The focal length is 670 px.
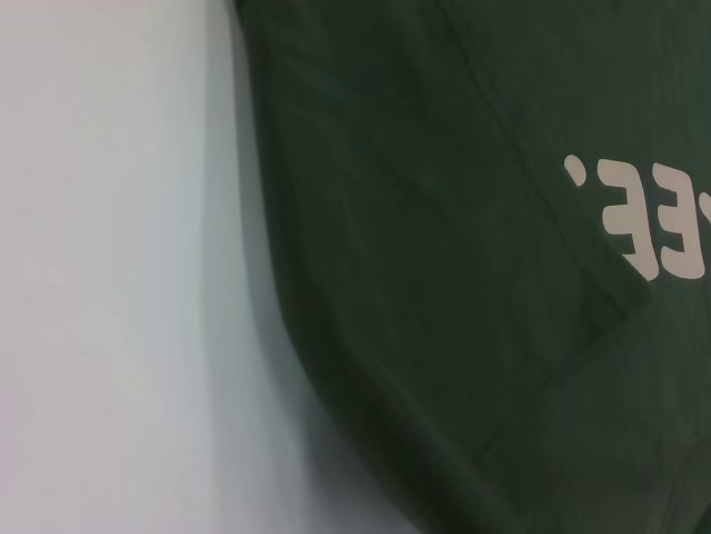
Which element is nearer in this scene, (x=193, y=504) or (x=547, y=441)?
(x=193, y=504)

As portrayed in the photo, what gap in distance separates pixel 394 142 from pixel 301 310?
0.222 ft

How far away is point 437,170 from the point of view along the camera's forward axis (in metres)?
0.23

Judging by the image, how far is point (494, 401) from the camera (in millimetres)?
228

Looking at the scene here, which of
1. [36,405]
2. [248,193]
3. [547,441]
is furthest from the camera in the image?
[547,441]

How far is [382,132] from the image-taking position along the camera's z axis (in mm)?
222

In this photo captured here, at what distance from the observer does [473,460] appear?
0.717ft

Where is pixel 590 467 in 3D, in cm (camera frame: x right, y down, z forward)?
(8.9, 7.2, 25.0)

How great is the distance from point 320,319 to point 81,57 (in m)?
0.09

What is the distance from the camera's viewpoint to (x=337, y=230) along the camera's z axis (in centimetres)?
20.5

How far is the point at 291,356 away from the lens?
0.636 feet

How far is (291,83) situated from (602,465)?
177mm

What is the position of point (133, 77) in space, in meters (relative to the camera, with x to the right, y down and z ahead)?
(-0.057, -0.052, 0.182)

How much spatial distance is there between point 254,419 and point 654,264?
0.20 metres

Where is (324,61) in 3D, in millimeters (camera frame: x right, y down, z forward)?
(-7, -66, 214)

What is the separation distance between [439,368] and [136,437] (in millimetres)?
96

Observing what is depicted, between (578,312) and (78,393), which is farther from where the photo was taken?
(578,312)

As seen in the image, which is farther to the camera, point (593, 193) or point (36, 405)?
point (593, 193)

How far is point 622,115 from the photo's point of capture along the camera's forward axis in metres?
0.31

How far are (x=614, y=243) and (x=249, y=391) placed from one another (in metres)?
0.18

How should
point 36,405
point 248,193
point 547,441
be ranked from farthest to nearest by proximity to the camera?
1. point 547,441
2. point 248,193
3. point 36,405

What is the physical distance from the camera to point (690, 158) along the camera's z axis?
332mm

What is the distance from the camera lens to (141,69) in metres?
0.18
